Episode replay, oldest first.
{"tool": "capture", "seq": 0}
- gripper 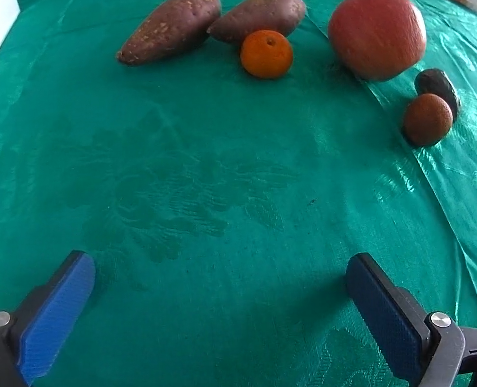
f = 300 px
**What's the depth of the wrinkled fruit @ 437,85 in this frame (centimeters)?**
approx. 15.2 cm

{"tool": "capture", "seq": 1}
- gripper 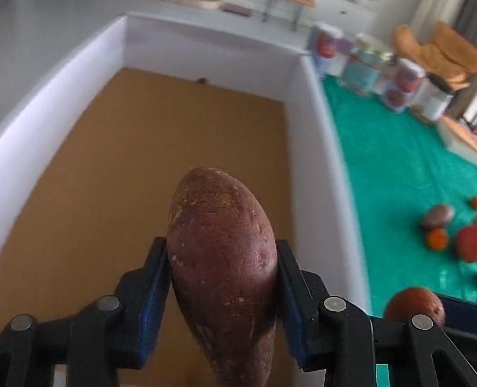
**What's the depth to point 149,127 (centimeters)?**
approx. 38.2 cm

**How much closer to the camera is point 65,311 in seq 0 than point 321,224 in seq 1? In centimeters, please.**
19.0 cm

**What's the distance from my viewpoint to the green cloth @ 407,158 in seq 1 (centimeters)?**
approx. 51.0 cm

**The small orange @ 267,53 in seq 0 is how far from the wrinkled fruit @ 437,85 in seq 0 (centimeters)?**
approx. 11.2 cm

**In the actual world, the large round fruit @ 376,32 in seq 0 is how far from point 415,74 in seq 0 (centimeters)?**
approx. 8.7 cm

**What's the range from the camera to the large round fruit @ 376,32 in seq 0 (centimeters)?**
approx. 14.5 cm

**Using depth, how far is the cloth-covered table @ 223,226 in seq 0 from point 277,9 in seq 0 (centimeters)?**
approx. 14.9 cm

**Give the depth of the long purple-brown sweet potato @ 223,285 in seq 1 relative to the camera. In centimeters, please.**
approx. 9.9 cm

